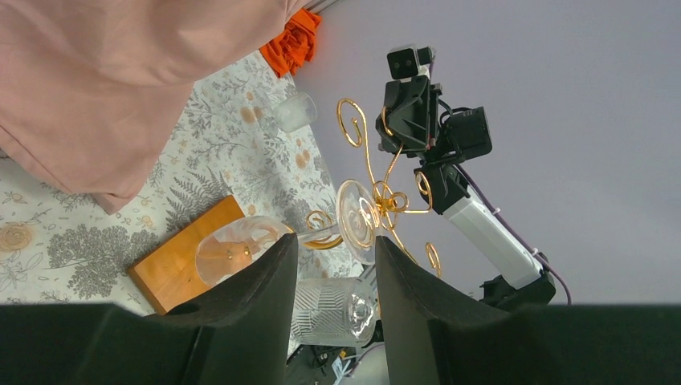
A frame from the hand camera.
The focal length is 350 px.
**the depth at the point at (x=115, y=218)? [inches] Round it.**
Estimated at 18 in.

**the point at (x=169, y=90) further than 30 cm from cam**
yes

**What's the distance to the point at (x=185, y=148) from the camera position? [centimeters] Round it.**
About 57 cm from the camera.

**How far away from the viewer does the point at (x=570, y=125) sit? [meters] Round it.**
The camera is 0.78 m from the point at (x=570, y=125).

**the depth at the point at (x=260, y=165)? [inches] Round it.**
The point at (x=260, y=165) sits about 29 in away.

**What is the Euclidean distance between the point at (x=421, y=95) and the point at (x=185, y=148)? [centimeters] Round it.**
My estimate is 39 cm.

